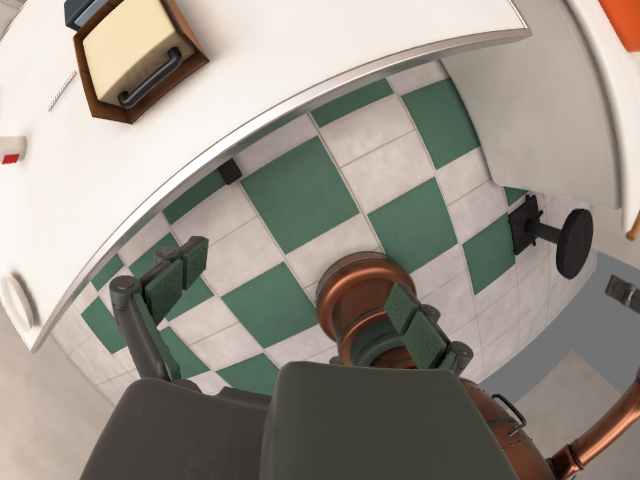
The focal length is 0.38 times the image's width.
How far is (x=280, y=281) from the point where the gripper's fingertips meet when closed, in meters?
1.099

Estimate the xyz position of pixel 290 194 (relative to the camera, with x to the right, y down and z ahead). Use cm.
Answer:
(-13.8, -21.3, 111.6)

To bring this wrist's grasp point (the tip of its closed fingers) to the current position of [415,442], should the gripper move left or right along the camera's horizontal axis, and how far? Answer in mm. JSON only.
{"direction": "right", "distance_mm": 24}

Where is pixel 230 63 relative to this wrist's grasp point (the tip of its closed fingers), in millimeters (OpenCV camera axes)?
(-100, -250, 65)

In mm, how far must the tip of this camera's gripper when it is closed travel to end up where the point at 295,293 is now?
1128

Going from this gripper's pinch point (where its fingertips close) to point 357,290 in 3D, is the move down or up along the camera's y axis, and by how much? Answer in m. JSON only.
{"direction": "down", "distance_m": 0.185}

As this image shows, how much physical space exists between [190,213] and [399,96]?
47.52 inches

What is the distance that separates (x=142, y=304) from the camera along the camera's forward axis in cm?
7.5

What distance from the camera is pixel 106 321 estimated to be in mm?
1238

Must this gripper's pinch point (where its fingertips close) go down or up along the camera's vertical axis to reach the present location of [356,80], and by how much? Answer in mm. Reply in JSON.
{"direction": "up", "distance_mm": 223}

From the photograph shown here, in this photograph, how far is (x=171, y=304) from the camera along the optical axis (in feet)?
0.357

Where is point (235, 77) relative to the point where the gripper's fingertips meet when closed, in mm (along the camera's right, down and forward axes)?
(-92, -229, 72)

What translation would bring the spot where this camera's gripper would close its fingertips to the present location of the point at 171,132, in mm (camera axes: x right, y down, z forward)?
(-180, -166, 83)

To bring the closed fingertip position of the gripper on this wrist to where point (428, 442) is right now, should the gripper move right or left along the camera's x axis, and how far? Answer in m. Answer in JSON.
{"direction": "right", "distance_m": 0.026}

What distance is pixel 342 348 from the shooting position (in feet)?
2.734

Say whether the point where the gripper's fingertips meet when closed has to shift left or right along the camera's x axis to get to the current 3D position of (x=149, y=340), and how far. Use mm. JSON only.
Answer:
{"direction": "left", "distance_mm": 44}

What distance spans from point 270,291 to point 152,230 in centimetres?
74.4

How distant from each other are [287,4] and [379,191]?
0.999 metres

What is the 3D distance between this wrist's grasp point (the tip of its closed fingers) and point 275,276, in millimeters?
1090

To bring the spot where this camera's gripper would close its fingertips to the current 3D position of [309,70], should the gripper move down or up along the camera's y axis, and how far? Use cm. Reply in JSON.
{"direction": "up", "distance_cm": 23.5}
